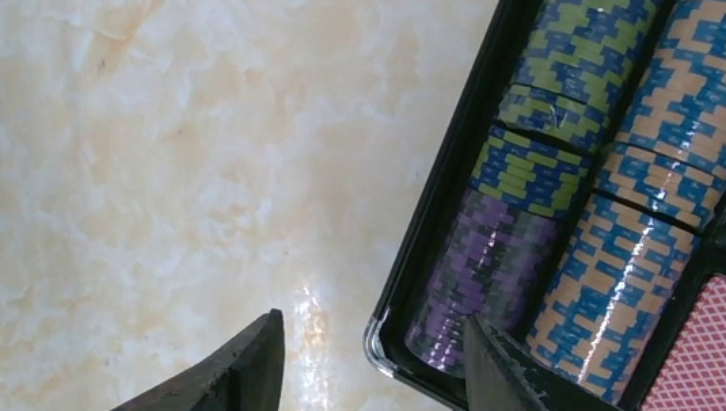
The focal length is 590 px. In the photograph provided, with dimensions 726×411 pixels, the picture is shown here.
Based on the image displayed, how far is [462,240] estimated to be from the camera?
217 millimetres

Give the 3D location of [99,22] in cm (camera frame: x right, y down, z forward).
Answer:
(-15.5, -10.7, 35.8)

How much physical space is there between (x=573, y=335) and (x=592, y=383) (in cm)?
1.8

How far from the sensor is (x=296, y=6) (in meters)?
0.302

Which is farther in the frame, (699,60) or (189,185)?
(189,185)

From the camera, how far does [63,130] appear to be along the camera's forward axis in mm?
368

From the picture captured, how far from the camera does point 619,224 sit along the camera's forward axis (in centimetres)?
19.2

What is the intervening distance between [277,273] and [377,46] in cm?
12.2

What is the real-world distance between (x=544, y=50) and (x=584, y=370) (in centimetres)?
11.2

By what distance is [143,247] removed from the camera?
339 millimetres

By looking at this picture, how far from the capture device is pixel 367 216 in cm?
28.2

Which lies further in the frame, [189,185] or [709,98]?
[189,185]

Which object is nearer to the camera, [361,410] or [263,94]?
[361,410]

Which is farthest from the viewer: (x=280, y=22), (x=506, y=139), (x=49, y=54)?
(x=49, y=54)

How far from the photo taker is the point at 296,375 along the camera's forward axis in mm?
295

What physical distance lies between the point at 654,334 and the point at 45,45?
1.235 feet

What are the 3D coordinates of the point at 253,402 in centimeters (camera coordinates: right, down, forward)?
(-2.0, 3.7, 10.8)

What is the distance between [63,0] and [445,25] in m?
0.246

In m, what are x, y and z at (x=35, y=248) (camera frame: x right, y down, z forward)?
(-0.206, 0.028, 0.376)

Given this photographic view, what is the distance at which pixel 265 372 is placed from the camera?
0.120 meters

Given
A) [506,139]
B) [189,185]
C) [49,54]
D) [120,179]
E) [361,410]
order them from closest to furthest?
[506,139] → [361,410] → [189,185] → [120,179] → [49,54]

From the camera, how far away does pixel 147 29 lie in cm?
34.2

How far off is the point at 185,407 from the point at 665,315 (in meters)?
0.177
